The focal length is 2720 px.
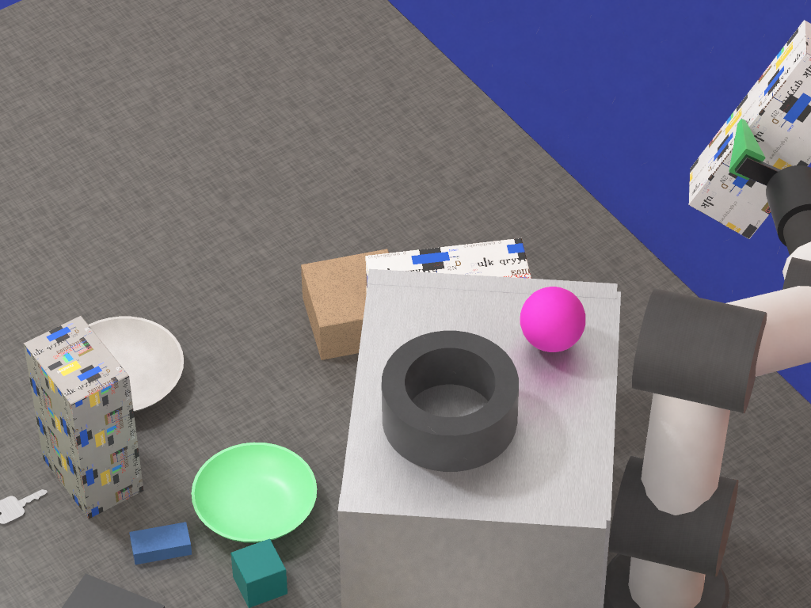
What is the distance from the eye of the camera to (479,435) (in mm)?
2235

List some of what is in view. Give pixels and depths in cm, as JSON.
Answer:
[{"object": "block", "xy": [160, 543], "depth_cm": 258.3}]

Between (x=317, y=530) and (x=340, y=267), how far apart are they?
0.989 feet

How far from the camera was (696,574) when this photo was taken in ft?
8.09

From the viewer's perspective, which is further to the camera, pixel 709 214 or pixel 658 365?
pixel 709 214

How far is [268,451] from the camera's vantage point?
2.65 m

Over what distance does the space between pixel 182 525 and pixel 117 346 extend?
0.817 feet

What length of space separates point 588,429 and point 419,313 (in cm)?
19.4

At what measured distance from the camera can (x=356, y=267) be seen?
9.090 ft

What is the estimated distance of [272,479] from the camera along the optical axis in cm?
264.8

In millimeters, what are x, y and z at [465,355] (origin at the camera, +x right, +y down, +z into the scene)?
(51, 44, 2296)

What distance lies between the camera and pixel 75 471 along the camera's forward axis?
2584 mm

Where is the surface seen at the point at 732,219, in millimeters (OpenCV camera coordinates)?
(326, -84, 2709)

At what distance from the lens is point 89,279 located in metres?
2.83

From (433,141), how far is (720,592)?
0.68 m

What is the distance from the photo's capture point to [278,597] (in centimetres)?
256.0

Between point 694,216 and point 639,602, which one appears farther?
point 694,216

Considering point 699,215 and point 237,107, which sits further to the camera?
point 699,215
